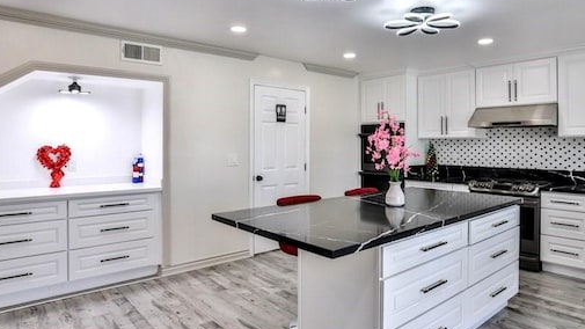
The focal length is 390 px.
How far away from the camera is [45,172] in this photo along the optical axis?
13.1 ft

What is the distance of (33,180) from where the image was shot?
3920mm

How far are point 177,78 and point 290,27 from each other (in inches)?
52.2

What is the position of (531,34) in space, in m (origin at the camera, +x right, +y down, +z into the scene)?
(2.22, -1.21, 3.56)

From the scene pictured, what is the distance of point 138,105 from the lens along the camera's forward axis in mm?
4524

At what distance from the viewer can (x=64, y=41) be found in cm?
341

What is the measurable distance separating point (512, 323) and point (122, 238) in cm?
336

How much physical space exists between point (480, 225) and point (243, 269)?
8.17ft

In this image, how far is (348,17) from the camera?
126 inches

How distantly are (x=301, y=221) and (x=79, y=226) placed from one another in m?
2.31

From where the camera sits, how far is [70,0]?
2907mm

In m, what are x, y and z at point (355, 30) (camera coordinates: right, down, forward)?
(0.57, -1.22, 3.55)

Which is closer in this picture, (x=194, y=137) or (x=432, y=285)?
(x=432, y=285)

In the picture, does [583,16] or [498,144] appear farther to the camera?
[498,144]

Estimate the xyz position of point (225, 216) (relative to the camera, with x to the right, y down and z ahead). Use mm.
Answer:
(-395, 303, 2356)

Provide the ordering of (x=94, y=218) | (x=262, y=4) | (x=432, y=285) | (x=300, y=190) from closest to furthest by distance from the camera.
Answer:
(x=432, y=285) → (x=262, y=4) → (x=94, y=218) → (x=300, y=190)

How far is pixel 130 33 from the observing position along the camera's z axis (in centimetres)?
369

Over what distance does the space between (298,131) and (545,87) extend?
2.86m

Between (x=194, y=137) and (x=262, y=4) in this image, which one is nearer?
(x=262, y=4)

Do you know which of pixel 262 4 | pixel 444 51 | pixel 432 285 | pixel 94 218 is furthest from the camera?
pixel 444 51

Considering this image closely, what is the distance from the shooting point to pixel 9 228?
3.24 metres

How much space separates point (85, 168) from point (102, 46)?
4.39 feet

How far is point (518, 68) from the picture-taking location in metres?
4.39
